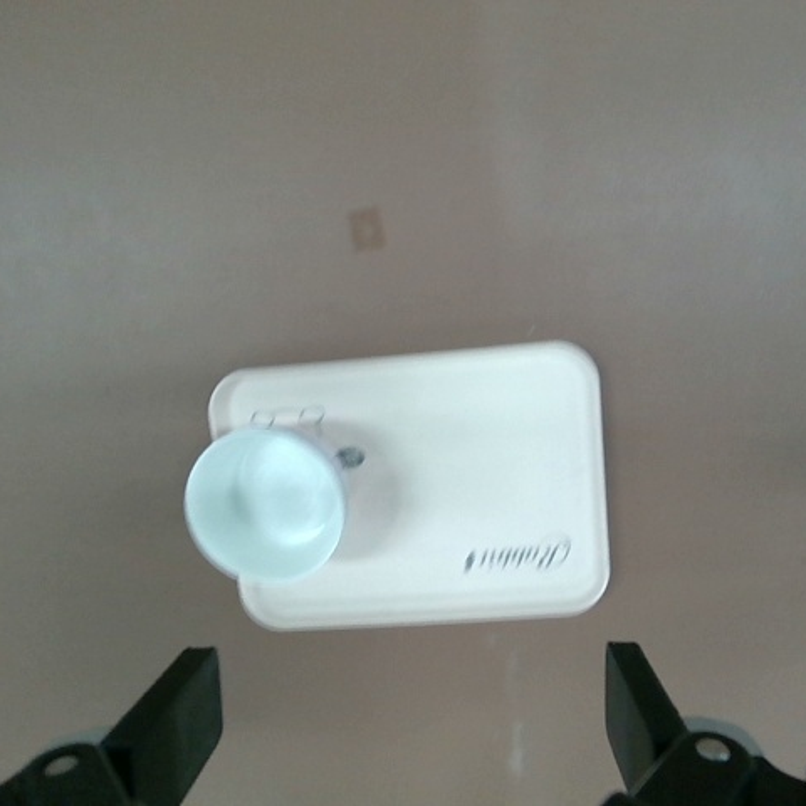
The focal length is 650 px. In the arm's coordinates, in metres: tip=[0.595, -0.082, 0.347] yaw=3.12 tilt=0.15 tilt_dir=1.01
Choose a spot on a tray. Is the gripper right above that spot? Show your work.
Tray: at (486, 489)
Spot straight below the gripper: (478, 393)
Gap right in the picture ≈ 0.005 m
Gap up in the picture ≈ -0.078 m
Picture right, in the arm's axes = (cos(yaw), sin(yaw)) = (cos(3.12), sin(3.12)) = (-1.000, 0.022)
Picture up, in the arm's axes = (-sin(yaw), cos(yaw)) = (-0.022, -1.000)
Move = gap right × picture right + gap up × picture up = 0.005 × (-1.000, 0.022) + (-0.078) × (-0.022, -1.000) = (-0.003, 0.078) m
New position = tip + move = (0.595, -0.082) + (-0.003, 0.078) = (0.592, -0.004) m
Distance to move = √((-0.003)² + 0.078²) = 0.078 m
Lined up (within 0.02 m)? 0.078 ≥ 0.02, so no
